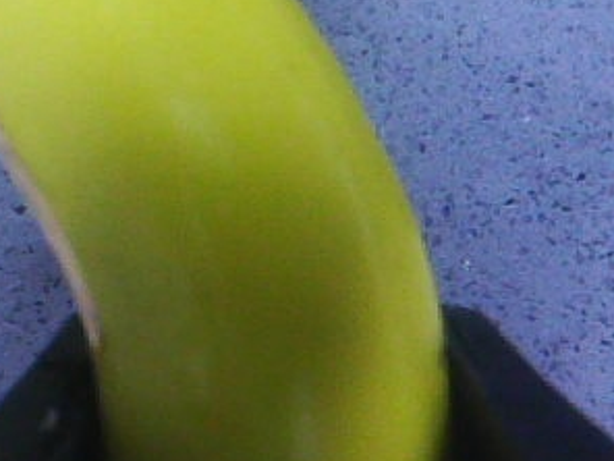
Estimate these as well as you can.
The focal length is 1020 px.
Seen from the camera, which is farther off, point 482,136 or point 77,156? Point 482,136.
Find the depth of point 343,243. 8.9 centimetres from the camera.
Measured from the camera, is point 79,439 farther than point 9,318? Write 1 for yes and 0 for no. 0
Where along the depth axis is point 115,61, counting from the camera? About 8.4 centimetres from the camera.
From this vantage point, how far off is point 69,38? Around 8.4 centimetres.
